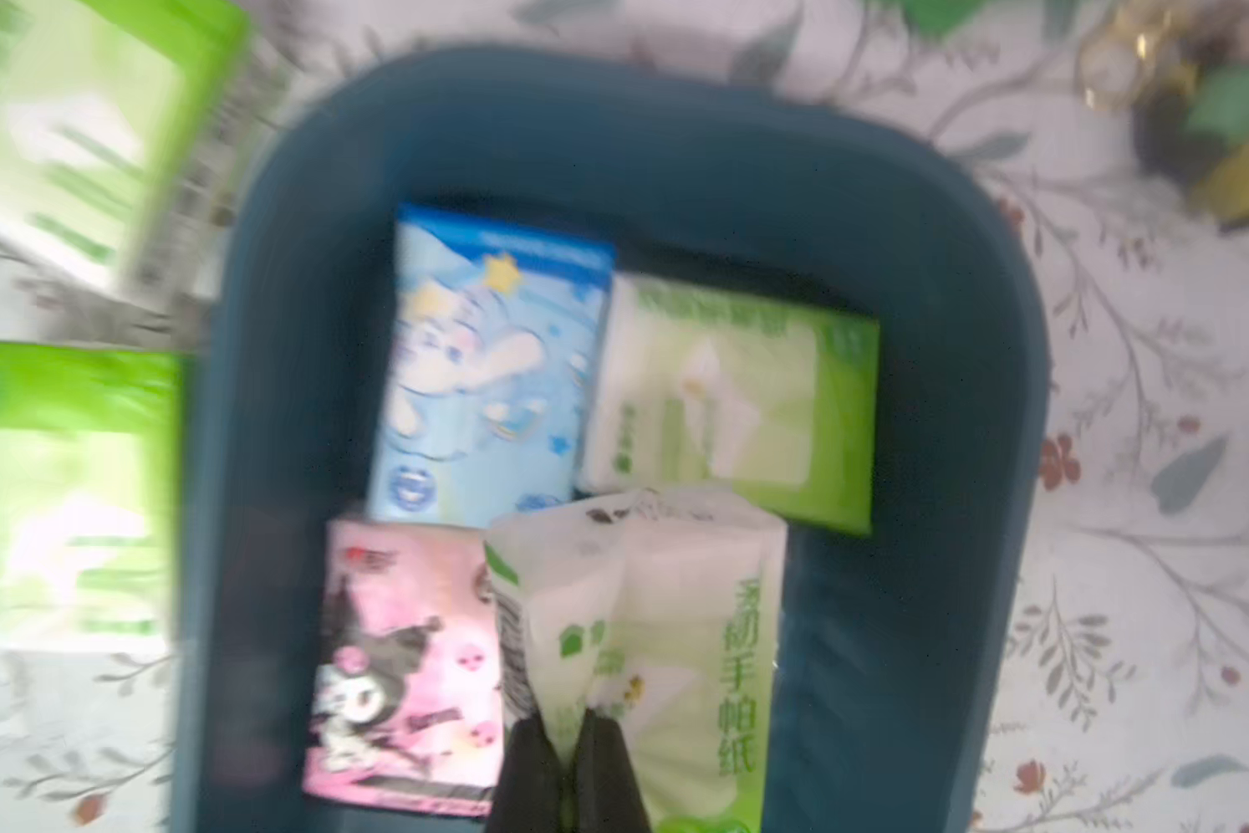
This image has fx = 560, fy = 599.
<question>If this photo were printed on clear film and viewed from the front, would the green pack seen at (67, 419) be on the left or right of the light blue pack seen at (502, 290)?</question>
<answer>left</answer>
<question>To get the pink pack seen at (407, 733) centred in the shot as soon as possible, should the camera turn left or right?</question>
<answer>left</answer>
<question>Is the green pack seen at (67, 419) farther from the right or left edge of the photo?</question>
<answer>right</answer>
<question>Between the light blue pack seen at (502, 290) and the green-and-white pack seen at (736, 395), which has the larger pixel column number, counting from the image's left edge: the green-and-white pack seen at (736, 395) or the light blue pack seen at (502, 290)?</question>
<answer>the green-and-white pack</answer>
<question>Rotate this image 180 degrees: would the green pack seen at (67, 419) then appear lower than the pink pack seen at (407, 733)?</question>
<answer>yes</answer>
